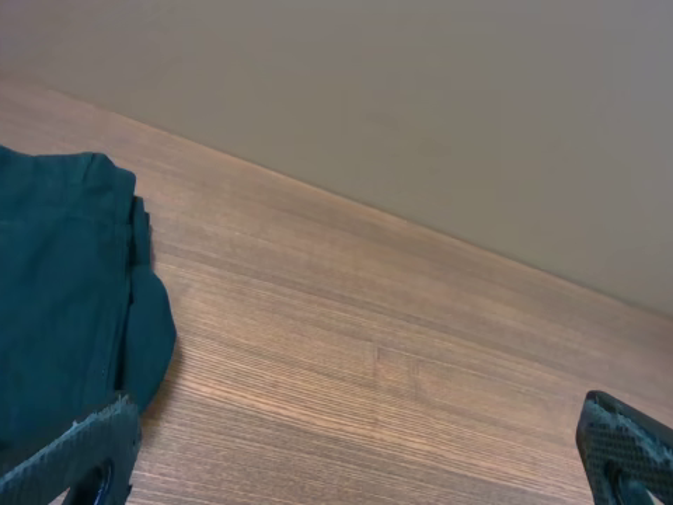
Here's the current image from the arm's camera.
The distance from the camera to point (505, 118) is 536 mm.
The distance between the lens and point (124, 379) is 249 mm.
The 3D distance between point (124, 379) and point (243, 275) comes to 163 mm.
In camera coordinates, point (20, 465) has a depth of 67 mm.
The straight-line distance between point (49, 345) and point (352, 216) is 387 mm.
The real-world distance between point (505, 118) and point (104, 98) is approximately 489 mm.
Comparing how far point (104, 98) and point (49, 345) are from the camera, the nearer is point (49, 345).
